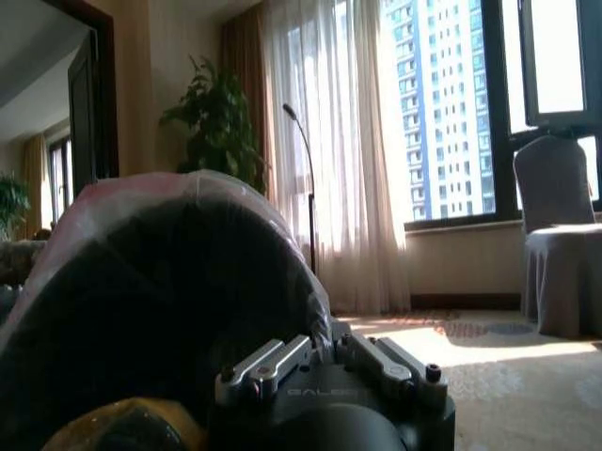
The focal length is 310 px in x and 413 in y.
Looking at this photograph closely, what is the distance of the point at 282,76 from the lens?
9.873 ft

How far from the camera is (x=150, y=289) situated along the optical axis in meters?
0.22

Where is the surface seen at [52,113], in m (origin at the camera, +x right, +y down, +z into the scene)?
(-3.736, -1.325, 4.503)

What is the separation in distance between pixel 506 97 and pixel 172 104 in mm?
2692

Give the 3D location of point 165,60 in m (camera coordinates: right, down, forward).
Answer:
(-1.183, -1.098, 2.591)

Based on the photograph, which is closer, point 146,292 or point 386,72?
point 146,292

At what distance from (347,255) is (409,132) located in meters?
0.95

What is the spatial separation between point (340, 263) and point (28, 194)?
17.866ft

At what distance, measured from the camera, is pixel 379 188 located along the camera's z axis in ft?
8.23

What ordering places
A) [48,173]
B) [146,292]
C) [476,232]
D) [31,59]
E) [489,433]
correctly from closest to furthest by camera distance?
[146,292]
[489,433]
[476,232]
[31,59]
[48,173]

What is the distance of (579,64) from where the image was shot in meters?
2.06

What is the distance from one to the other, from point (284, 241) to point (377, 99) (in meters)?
2.51

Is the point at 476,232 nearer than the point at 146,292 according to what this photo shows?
No

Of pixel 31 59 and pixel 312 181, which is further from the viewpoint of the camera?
pixel 31 59

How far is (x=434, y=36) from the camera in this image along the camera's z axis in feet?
8.32

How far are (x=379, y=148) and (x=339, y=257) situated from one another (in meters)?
0.78

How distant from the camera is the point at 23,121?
4578 mm

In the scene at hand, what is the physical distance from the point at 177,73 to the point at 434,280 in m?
2.55

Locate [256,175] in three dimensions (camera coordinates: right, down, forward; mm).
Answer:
(-405, -363, 2609)

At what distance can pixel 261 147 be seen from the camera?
3.06 metres

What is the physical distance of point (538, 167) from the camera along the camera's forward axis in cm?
201.8

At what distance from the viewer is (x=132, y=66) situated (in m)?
2.56

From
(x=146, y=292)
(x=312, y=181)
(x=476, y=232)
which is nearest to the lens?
(x=146, y=292)
